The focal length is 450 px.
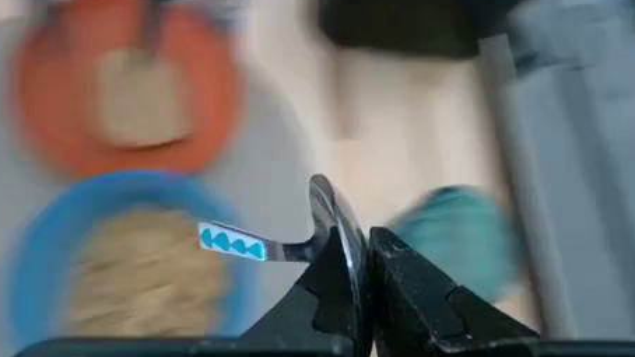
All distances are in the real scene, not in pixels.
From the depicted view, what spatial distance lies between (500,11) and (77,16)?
1.461 ft

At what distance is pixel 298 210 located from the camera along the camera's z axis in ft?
1.531

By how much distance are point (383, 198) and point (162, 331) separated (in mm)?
261

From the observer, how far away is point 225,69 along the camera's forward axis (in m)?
0.461

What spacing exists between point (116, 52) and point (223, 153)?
0.142 m

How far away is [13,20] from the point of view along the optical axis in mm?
435

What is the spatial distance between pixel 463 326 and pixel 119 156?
0.407 m

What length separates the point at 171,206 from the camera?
39.4 cm

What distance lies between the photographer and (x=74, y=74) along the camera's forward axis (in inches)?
16.70

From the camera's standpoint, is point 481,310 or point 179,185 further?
point 179,185

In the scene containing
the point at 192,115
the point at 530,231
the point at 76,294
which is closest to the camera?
the point at 76,294

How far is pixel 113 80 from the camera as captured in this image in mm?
429

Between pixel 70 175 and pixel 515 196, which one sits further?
pixel 515 196

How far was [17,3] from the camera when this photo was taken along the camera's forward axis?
441 mm

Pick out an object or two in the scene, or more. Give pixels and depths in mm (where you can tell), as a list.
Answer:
- spoon [274,240]
- toast slice [127,100]: 427 mm

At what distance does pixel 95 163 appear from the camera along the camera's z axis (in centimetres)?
40.3

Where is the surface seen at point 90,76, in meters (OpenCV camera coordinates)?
(-0.216, -0.097, 0.430)

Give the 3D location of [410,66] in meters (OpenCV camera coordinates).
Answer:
(0.119, -0.143, 0.575)
